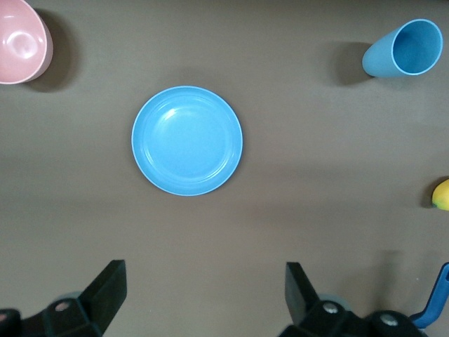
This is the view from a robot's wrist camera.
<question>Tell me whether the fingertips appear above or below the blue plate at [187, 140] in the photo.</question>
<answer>below</answer>
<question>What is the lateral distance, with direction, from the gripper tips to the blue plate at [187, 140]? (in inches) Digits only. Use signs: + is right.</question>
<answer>-2.3</answer>
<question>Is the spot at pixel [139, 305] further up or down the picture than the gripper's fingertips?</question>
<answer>down</answer>
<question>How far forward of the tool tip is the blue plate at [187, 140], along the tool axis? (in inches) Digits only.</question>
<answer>13.9</answer>
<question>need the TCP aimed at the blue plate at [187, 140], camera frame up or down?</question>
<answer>up</answer>
